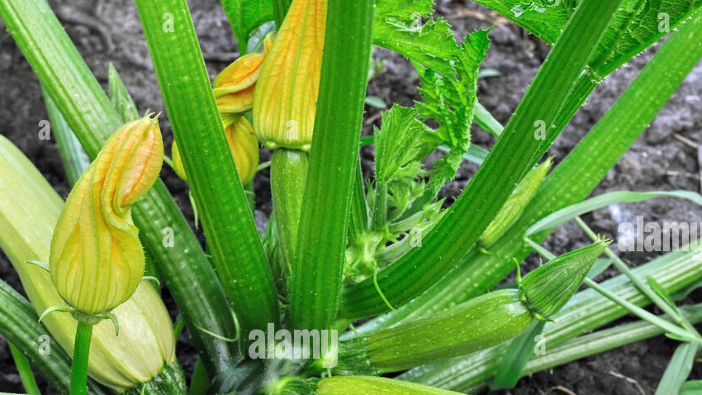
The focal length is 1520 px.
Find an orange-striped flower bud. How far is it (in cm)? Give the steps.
Pixel: (106, 222)
Edge pixels: (78, 312), (140, 119)
Apparent size = sqrt((140 - 78)^2 + (312 - 119)^2) = 203 px
Physical size ≈ 9.8 cm
Distance from the camera = focal length * physical size / apparent size = 1520 * 9.8 / 203 = 73.4 cm
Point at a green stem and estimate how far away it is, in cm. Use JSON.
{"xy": [504, 151], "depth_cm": 77.6}
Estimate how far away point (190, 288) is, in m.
0.90
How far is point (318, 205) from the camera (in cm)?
78.3
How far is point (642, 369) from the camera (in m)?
1.08
